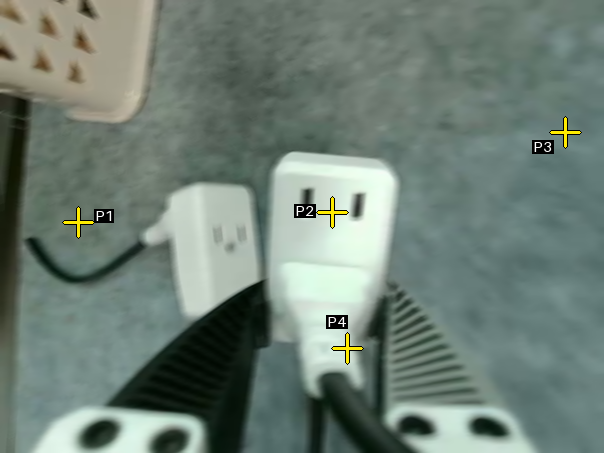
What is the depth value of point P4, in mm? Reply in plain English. The camera is 85 mm from point P4.
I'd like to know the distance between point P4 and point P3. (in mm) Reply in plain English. I get 88 mm.
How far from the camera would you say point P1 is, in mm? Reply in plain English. 228 mm.
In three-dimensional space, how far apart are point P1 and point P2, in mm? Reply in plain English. approx 177 mm
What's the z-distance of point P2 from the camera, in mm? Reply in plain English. Roughly 103 mm.
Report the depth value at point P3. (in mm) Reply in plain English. Roughly 118 mm.
